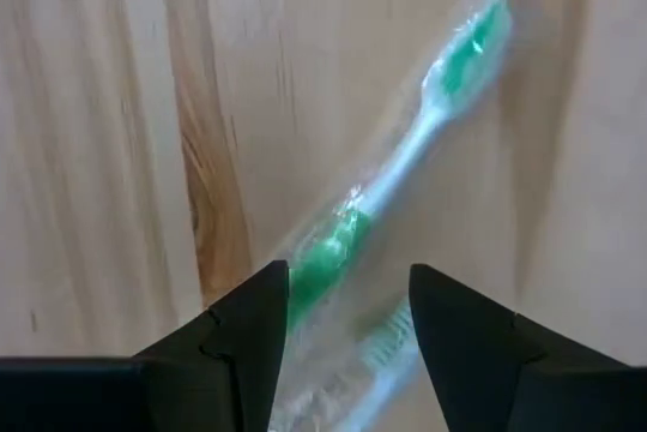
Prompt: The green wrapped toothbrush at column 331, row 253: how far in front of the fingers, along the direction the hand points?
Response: 0.7 cm along the approach axis.

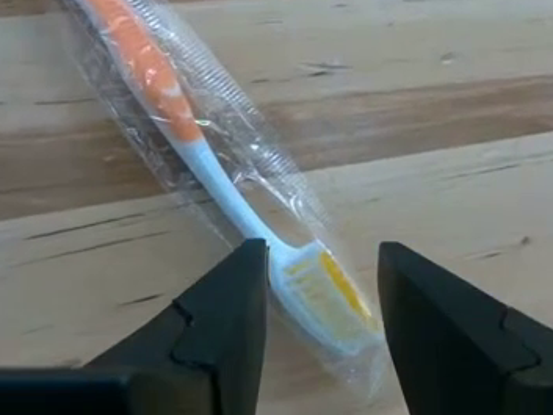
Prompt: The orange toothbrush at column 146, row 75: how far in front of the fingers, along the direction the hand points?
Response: 1.4 cm along the approach axis.

